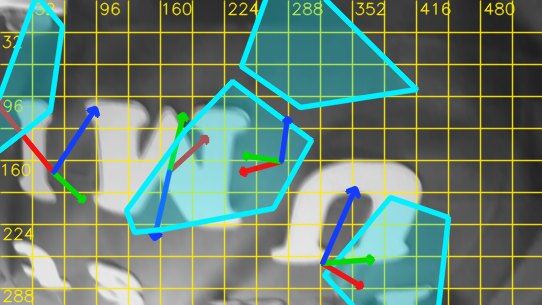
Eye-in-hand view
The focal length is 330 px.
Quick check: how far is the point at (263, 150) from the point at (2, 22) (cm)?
78.1 centimetres

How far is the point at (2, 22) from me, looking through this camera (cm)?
56.4 centimetres

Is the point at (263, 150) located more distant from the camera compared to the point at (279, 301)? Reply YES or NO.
NO

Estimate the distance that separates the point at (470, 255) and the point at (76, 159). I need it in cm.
114.9 centimetres

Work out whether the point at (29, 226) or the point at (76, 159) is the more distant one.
The point at (29, 226)

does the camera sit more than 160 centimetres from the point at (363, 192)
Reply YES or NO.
NO

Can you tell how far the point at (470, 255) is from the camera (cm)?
81.6 centimetres

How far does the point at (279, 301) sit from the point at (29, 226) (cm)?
83.1 centimetres

